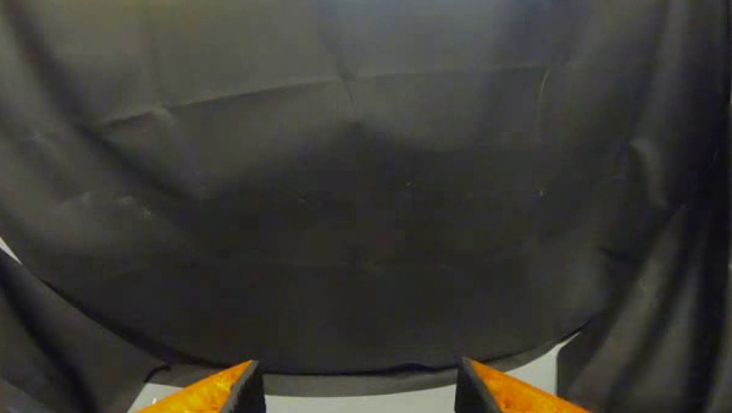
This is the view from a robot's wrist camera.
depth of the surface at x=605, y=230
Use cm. About 77.5 cm.
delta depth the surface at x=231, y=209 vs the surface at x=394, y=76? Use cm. About 12.8 cm.
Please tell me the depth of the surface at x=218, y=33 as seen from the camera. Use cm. About 50.7 cm.
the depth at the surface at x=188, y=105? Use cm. About 56.4 cm.
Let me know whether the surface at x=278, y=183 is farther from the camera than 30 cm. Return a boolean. True
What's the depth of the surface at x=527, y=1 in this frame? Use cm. About 47.5 cm.
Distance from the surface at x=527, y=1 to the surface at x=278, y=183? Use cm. About 52.3 cm.
